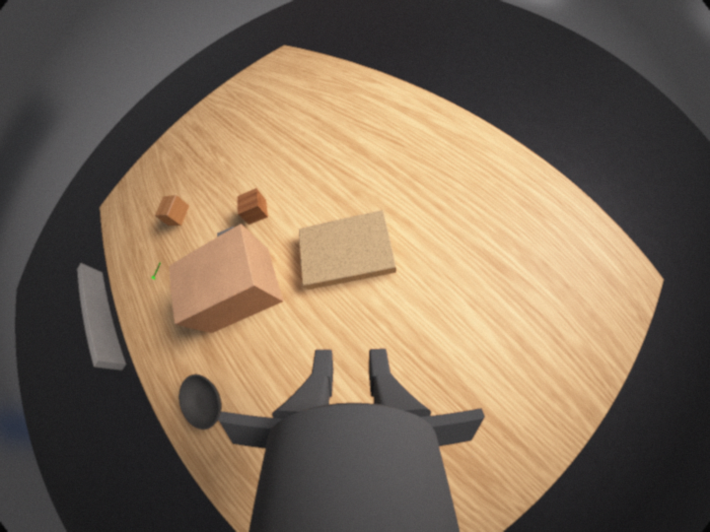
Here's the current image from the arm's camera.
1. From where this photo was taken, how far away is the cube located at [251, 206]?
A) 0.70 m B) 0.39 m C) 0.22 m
B) 0.39 m
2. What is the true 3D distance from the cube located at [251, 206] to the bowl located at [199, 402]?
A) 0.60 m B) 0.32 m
B) 0.32 m
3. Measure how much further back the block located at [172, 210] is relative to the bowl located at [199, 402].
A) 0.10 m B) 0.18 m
A) 0.10 m
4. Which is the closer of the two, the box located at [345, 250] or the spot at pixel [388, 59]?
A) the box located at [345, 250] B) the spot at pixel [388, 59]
A) the box located at [345, 250]
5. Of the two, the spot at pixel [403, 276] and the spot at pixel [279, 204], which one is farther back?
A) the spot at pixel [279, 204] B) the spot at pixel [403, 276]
A) the spot at pixel [279, 204]
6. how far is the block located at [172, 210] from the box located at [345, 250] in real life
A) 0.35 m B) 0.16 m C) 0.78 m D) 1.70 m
A) 0.35 m
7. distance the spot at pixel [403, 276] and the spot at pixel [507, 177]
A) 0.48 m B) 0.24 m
B) 0.24 m
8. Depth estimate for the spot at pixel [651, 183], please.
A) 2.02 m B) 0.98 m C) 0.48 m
B) 0.98 m
